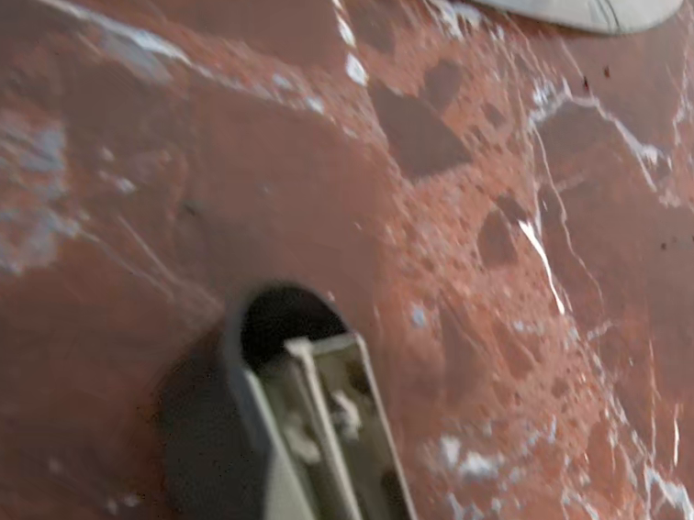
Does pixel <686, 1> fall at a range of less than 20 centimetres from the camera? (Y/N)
N

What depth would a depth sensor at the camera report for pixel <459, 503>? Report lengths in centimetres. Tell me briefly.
About 13.3 centimetres from the camera.

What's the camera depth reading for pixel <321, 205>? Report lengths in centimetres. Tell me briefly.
Depth: 14.4 centimetres.

